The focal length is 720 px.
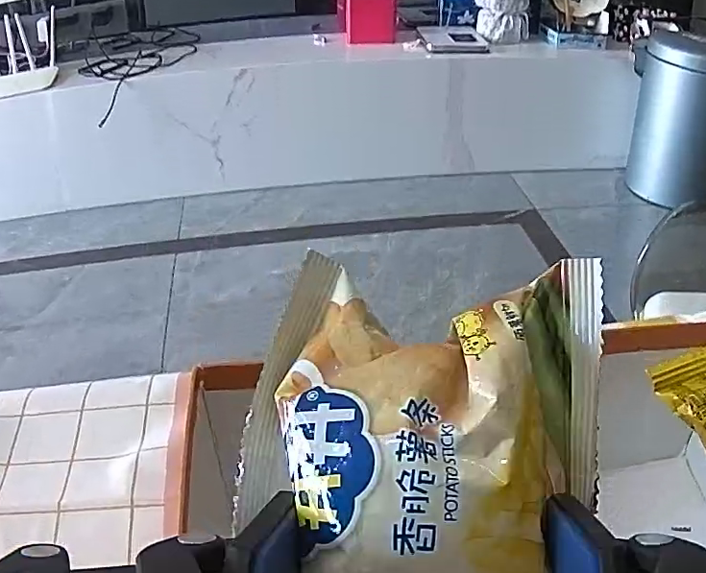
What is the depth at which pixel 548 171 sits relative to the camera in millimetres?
1743

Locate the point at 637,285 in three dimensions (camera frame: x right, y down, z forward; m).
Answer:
(0.524, -0.007, 1.257)

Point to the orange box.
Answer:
[185, 447]

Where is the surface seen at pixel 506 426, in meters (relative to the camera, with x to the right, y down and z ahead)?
(0.029, 0.027, 0.133)

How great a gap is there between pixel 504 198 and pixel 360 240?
382 mm

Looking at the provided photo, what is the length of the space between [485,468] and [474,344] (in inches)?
1.12

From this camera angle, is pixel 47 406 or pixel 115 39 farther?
pixel 115 39

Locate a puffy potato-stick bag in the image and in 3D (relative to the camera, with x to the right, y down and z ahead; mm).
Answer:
(421,466), at (12, 33, 128)

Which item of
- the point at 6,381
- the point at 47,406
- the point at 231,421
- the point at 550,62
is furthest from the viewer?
the point at 550,62

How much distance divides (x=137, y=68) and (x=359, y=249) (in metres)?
0.678

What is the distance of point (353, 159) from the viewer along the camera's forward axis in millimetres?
1673

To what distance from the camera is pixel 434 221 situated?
5.055 feet

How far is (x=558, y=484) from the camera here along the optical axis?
0.141 m

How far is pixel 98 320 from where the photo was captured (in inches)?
50.59

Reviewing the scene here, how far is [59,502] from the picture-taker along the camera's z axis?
40.2 cm

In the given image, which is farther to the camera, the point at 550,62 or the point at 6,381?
the point at 550,62

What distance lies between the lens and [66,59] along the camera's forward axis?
5.348ft

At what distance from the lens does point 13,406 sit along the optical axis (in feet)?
1.568

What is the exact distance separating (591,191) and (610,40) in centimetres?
40.8
